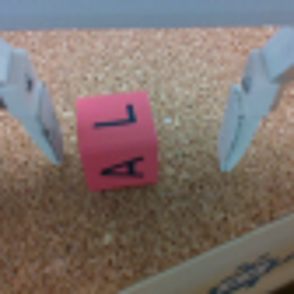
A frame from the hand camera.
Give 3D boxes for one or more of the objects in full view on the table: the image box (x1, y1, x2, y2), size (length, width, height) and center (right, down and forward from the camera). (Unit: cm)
- pink letter cube: [77, 91, 158, 192]; [3.5, 3.5, 3.6]; [-1.4, -0.1, 18.3] cm

